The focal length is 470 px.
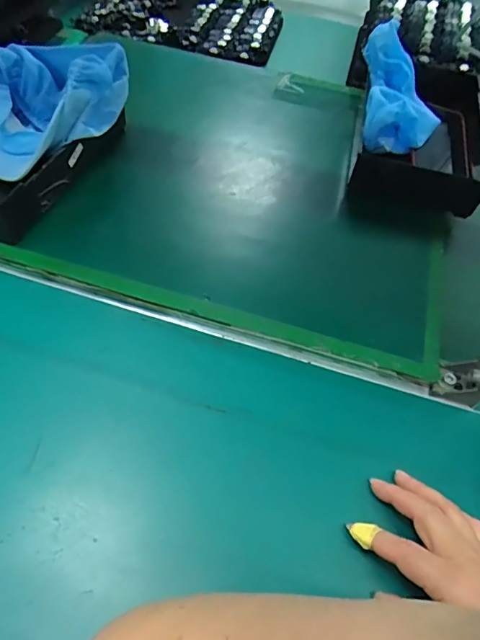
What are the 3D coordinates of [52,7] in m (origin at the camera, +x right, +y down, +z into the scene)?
(-0.316, -0.525, 0.792)

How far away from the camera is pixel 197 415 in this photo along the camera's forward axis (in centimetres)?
42.8

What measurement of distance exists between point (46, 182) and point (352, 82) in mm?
521

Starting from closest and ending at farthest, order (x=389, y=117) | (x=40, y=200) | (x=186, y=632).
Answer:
(x=186, y=632), (x=40, y=200), (x=389, y=117)

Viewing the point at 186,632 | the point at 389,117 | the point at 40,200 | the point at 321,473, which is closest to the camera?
the point at 186,632

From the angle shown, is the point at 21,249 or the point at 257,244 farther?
the point at 257,244

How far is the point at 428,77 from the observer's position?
0.744m

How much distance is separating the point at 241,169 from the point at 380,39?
0.253m

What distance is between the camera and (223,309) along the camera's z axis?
472 mm

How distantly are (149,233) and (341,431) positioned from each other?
30.2 centimetres

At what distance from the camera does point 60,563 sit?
0.353 meters

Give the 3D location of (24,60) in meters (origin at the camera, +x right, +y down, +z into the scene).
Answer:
(-0.256, -0.309, 0.560)

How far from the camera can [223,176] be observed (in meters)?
0.618

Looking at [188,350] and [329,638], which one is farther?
[188,350]

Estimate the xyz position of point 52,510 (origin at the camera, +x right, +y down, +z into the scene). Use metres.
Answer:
(-0.148, 0.151, 0.372)

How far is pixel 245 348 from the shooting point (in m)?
0.464

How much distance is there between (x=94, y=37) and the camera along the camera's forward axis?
2.499ft

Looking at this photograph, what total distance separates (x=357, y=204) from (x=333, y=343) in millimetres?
202

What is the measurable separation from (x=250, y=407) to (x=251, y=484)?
0.070m

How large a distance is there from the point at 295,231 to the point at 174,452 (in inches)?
11.51

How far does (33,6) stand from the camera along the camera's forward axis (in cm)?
73.8

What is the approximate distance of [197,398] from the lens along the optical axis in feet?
1.434

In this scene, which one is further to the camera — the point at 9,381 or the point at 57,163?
the point at 57,163
